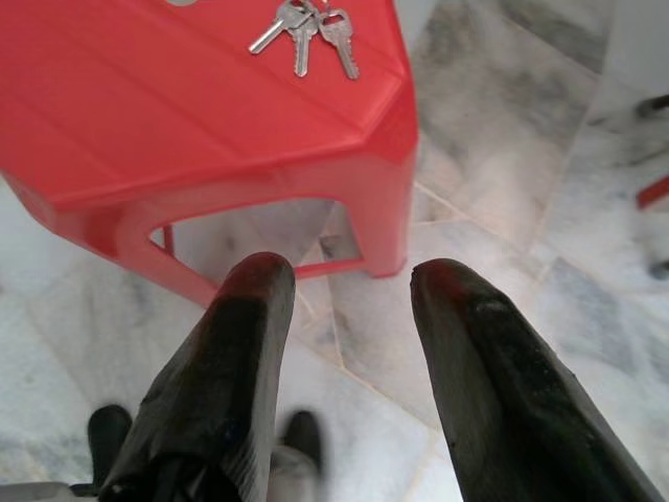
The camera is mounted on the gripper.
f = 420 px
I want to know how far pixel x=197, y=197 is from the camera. 25.5 centimetres
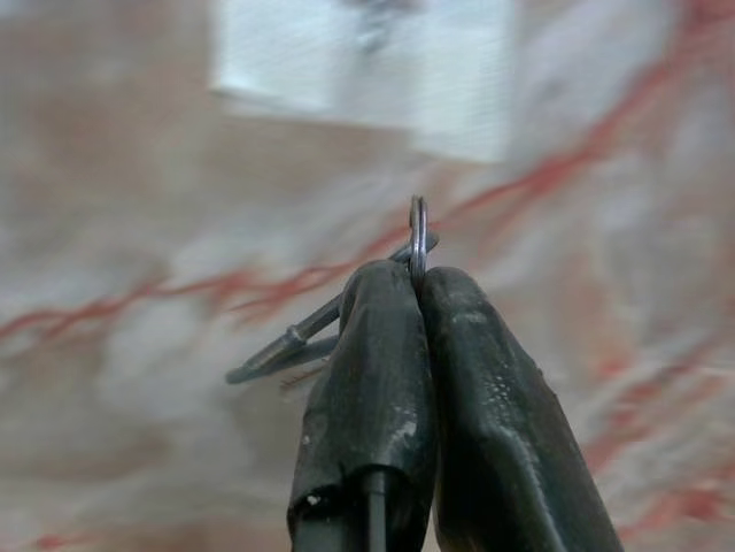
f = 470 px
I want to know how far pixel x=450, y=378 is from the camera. 6.2 centimetres
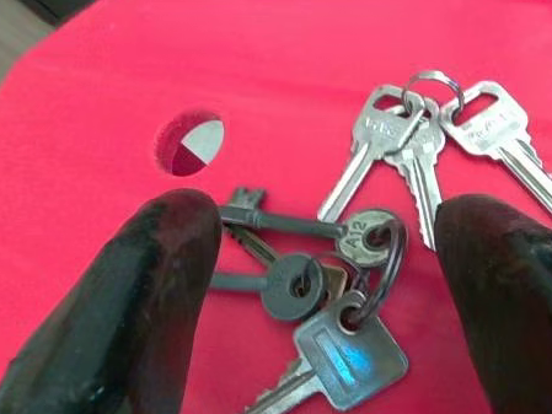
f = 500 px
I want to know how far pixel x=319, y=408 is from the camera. 12.1 centimetres
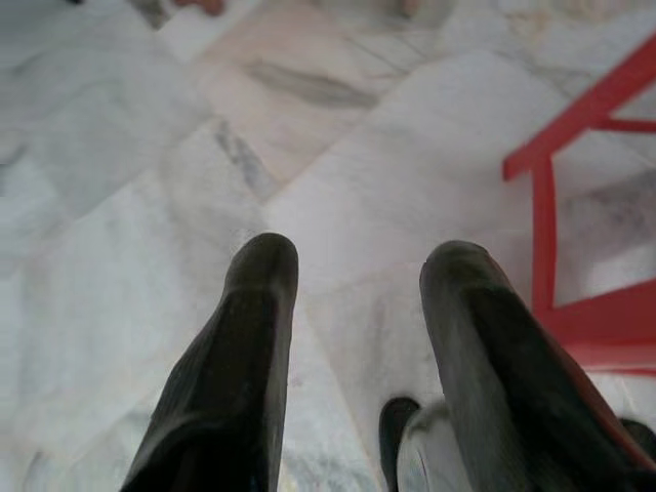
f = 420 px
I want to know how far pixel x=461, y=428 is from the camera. 7.8 centimetres
